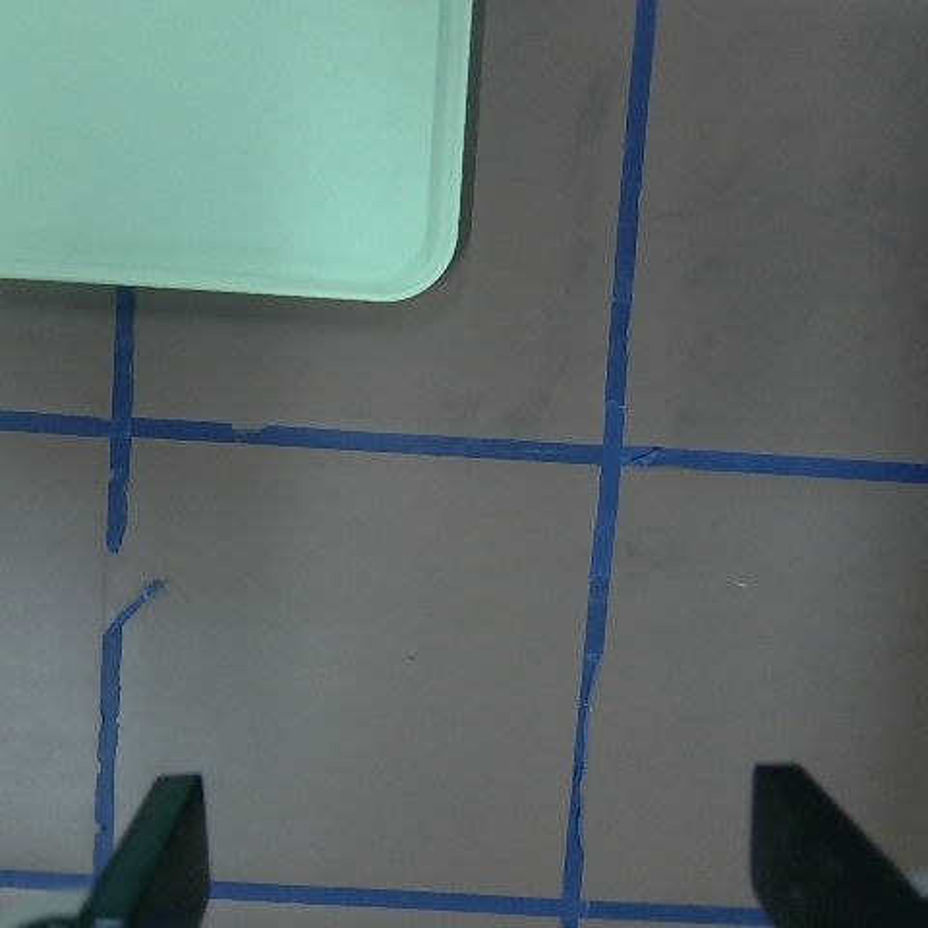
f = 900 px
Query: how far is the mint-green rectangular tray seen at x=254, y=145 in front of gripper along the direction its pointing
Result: Depth-wise, along the approach, the mint-green rectangular tray lies in front of the fingers by 0.283 m.
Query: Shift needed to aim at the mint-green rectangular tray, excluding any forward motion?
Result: The alignment correction needed for the mint-green rectangular tray in the end effector's frame is 0.086 m to the left and 0.181 m up.
